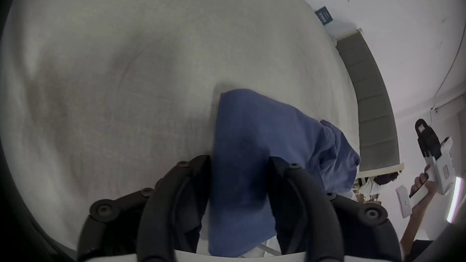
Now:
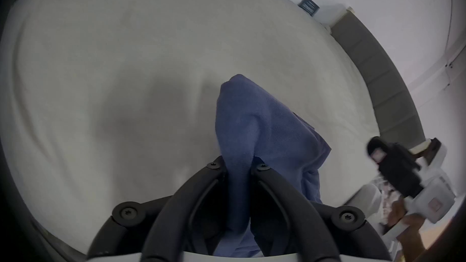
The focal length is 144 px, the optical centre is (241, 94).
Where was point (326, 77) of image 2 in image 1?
[334, 84]
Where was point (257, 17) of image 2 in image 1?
[296, 13]
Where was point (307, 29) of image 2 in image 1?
[323, 37]
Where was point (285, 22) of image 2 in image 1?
[311, 24]
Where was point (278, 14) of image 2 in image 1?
[306, 15]
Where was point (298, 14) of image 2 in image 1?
[314, 20]
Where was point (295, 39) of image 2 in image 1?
[318, 43]
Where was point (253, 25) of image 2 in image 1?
[295, 19]
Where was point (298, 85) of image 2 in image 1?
[322, 84]
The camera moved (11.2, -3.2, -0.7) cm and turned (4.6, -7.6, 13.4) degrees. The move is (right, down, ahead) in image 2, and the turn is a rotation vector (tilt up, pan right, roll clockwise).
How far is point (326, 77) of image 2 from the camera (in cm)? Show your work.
Same point in image 1: (334, 84)
Lens distortion: too large to triangulate
Depth by eye: about 44.2 cm
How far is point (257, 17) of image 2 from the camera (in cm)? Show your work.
Same point in image 1: (296, 13)
Lens distortion: too large to triangulate
Depth by eye: about 38.1 cm
